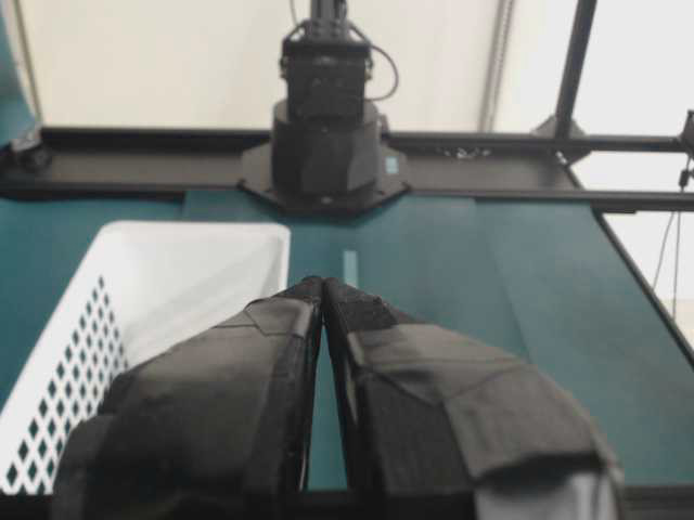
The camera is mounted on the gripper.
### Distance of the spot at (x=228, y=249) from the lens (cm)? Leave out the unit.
51.5

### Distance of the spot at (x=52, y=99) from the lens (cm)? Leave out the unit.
146.2

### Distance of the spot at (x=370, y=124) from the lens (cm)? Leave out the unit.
75.3

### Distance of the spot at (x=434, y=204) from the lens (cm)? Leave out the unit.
79.3

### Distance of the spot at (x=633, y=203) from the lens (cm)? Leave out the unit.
80.9

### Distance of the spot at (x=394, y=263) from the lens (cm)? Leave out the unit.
69.0

